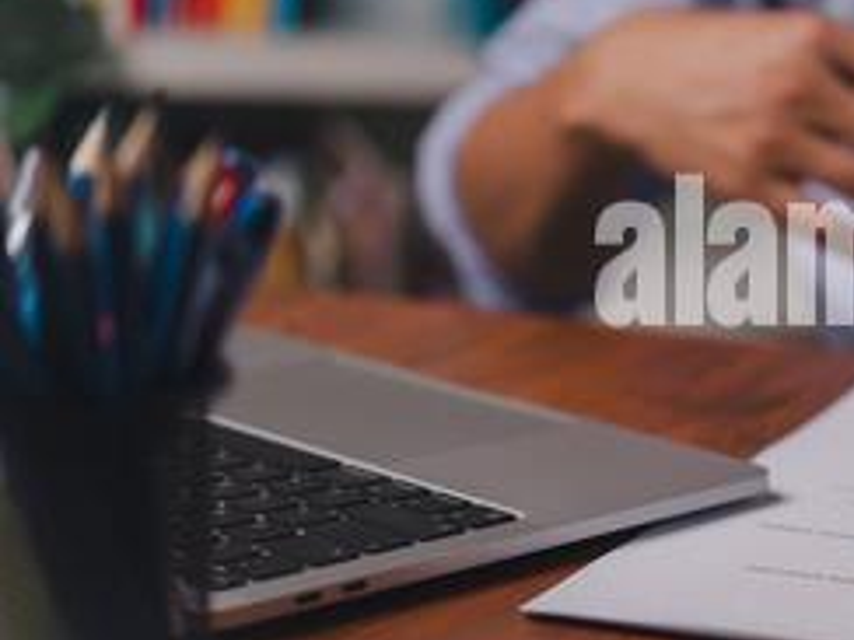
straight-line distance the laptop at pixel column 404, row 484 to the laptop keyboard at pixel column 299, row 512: 0.043 metres
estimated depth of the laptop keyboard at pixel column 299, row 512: 0.859 metres
